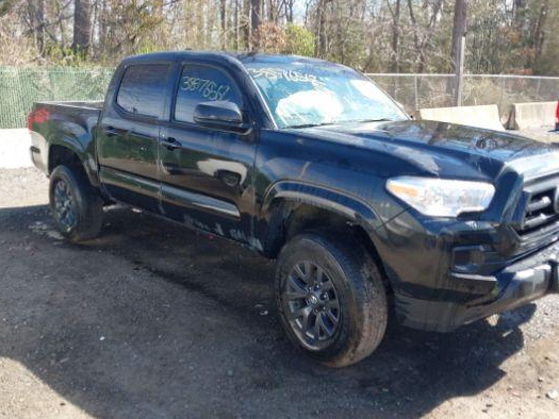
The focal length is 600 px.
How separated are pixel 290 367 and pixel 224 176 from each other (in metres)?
1.42

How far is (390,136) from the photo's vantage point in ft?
12.8

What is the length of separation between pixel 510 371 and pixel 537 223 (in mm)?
997

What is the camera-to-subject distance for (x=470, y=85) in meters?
17.8

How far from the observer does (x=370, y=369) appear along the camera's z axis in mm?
3804

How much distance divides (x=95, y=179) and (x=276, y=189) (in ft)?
8.73

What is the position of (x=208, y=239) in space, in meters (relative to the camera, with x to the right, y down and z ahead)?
(-0.75, 0.32, 6.40)

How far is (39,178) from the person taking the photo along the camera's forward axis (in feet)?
32.1

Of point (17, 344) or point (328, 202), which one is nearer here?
point (328, 202)

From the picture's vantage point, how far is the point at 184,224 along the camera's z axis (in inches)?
193

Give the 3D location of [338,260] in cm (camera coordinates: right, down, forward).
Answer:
(34, 30, 350)

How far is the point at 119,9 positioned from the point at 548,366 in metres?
15.8

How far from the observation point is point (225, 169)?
4.31m

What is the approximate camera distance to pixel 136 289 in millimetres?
5049

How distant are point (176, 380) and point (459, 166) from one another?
2.11 meters

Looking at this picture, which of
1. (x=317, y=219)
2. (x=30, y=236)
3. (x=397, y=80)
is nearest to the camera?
(x=317, y=219)

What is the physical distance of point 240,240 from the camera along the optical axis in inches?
173

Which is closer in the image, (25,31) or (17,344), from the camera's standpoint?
(17,344)

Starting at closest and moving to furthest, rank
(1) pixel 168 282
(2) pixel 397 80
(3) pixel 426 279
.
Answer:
(3) pixel 426 279 < (1) pixel 168 282 < (2) pixel 397 80

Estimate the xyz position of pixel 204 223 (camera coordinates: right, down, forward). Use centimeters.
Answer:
(-57, 11, 464)

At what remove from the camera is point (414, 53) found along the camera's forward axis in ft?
78.6

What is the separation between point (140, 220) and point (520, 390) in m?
4.86

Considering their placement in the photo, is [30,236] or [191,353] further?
[30,236]
